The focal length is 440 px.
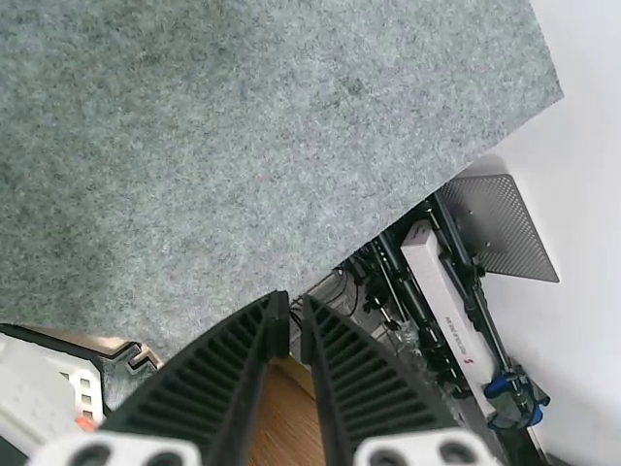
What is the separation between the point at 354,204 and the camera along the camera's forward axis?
0.324 metres

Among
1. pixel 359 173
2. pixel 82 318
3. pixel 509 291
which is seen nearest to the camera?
pixel 82 318

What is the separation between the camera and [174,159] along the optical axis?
0.262m

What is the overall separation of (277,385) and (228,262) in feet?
0.639

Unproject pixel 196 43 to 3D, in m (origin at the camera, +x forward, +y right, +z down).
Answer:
(0.262, -0.074, -0.113)

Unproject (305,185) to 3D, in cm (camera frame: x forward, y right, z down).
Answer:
(30.3, -1.0, -3.3)

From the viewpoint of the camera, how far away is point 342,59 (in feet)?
1.008

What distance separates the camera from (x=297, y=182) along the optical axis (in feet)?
0.986

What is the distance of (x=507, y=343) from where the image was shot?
4.147 feet

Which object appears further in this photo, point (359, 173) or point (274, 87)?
point (359, 173)

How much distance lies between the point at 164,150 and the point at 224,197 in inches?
1.76

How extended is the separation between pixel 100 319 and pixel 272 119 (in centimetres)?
16.0

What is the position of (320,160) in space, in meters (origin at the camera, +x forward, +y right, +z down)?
(0.307, 0.000, -0.051)

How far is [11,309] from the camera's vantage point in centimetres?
23.0

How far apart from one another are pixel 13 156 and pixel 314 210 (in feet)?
0.581

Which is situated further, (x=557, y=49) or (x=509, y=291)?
(x=509, y=291)

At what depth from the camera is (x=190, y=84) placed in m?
0.262

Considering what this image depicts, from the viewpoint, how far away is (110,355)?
25.7 cm

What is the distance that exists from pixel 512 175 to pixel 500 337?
1.592 feet

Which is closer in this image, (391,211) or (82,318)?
(82,318)

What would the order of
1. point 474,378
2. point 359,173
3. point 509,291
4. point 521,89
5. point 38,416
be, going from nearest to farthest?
point 38,416
point 359,173
point 521,89
point 509,291
point 474,378

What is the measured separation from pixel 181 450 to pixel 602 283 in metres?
0.996

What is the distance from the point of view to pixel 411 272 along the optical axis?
1143 millimetres
